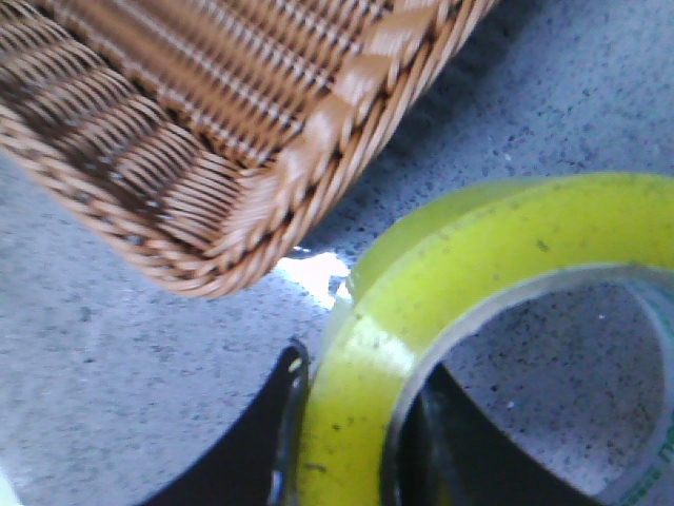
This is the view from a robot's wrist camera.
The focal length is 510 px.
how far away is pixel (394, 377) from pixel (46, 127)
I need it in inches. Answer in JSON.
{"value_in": 6.7}
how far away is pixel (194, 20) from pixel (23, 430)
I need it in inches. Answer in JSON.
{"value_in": 8.7}
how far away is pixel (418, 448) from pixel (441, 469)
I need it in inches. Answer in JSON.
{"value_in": 0.7}
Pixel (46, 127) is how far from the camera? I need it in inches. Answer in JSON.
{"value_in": 7.5}
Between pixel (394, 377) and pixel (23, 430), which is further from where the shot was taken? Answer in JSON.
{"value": "pixel (23, 430)"}
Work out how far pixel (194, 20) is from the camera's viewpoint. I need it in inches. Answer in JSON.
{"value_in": 8.9}
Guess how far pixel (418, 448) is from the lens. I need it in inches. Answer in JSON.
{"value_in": 3.5}
